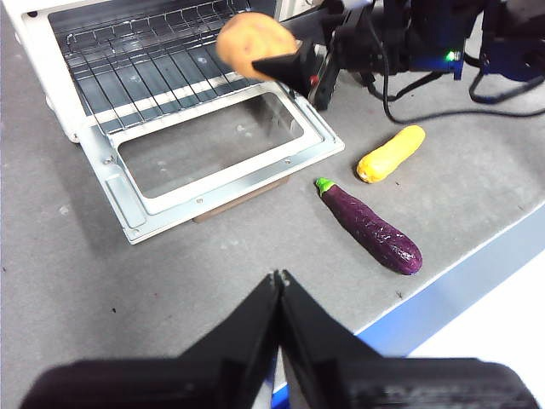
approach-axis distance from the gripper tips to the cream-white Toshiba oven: 0.420 m
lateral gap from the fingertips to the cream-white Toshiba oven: 0.134 m to the left
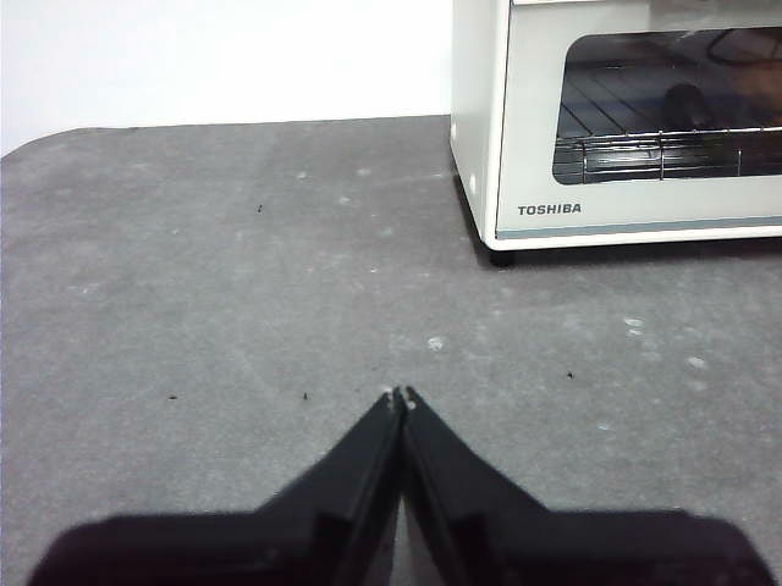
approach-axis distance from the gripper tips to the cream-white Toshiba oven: 0.247 m
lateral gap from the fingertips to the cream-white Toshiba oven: 0.142 m to the right
